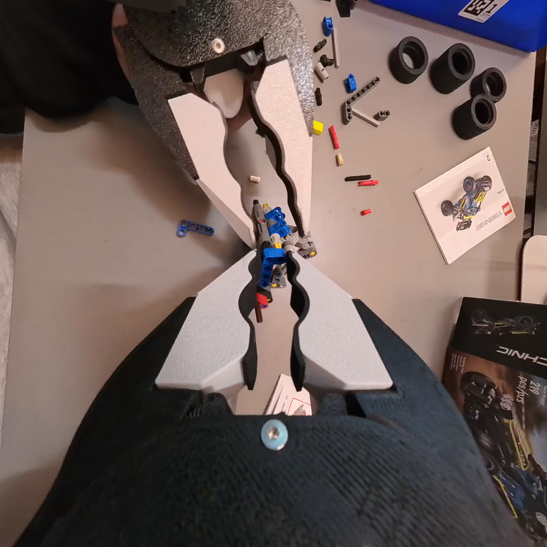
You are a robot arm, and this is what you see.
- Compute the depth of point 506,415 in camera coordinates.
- 230 mm
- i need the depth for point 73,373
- 200 mm
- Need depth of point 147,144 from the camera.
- 212 mm
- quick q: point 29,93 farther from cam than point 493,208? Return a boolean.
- False
